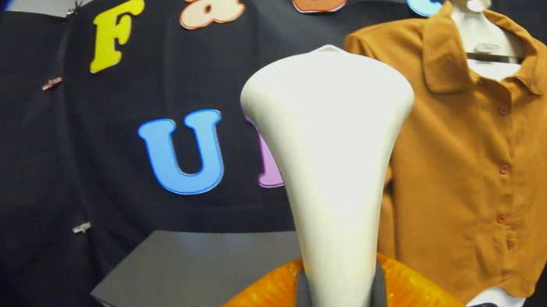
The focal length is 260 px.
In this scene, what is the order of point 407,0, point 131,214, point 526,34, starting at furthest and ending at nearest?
point 131,214 > point 407,0 > point 526,34

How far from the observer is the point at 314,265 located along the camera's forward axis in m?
0.107

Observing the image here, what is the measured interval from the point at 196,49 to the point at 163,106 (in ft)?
0.822

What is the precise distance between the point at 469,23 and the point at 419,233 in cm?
37.5

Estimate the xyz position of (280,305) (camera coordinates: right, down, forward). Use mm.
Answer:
(-2, 72, 90)

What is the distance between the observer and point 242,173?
886mm

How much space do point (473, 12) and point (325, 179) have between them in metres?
0.401

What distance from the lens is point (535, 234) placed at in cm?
24.4

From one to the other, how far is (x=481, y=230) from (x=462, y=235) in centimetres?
3.6

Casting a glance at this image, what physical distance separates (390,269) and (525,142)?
350mm

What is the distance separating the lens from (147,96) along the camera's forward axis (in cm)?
83.7

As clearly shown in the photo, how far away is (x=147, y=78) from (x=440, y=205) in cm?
96.3

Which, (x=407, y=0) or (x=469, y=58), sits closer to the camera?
(x=469, y=58)

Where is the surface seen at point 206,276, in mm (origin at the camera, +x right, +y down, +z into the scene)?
(-134, 243, 397)

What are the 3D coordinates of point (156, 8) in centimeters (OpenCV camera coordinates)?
(-51.3, -61.7, 77.1)

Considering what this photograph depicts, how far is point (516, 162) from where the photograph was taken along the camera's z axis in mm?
248

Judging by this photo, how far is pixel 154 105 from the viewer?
2.765 feet

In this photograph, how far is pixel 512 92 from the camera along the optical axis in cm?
23.4

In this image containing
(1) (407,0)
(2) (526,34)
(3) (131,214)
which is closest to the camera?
(2) (526,34)

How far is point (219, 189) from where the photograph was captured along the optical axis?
2.952ft

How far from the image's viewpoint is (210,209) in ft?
3.007

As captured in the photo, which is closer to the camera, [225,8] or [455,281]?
[455,281]
